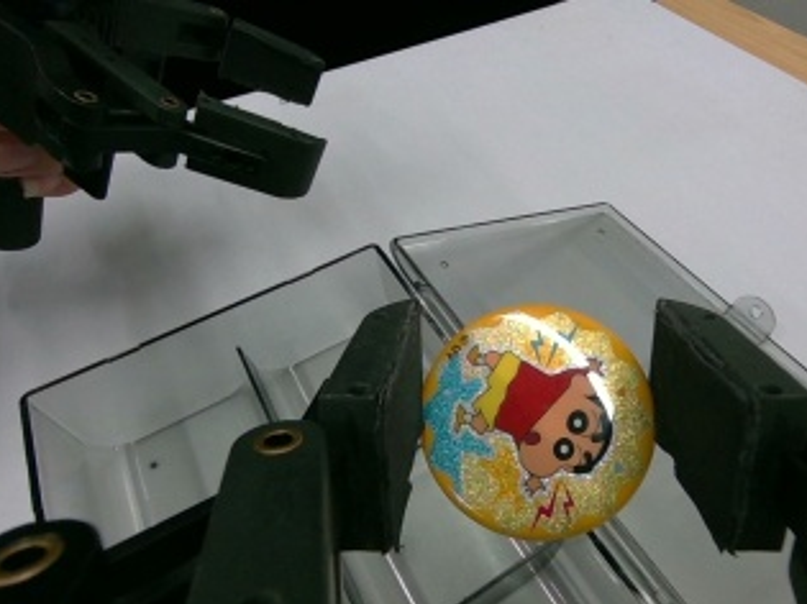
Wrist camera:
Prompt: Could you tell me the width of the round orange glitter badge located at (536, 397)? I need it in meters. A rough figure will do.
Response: Around 0.04m across.

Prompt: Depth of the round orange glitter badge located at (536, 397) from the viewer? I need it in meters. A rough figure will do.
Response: About 0.09m.

